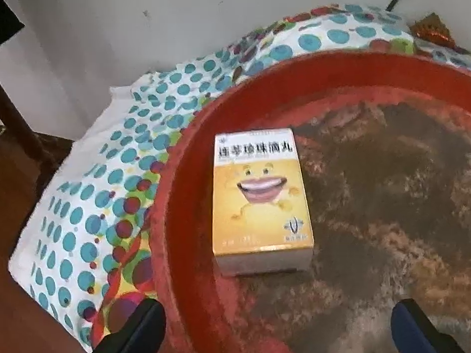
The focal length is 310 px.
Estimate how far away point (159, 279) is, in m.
0.134
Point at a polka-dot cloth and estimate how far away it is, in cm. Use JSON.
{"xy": [81, 259], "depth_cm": 31.3}
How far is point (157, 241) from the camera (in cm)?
14.5
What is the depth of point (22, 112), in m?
0.990
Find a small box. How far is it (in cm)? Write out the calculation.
Pixel: (261, 216)
Endpoints: (212, 205), (305, 197)
Span in pixels = sqrt((305 - 212)**2 + (205 - 197)**2) = 93 px
True span ~ 5.0 cm
Depth = focal length * true span / span in pixels = 310 * 5.0 / 93 = 16.7 cm
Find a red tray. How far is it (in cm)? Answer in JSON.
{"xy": [444, 198], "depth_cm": 19.7}
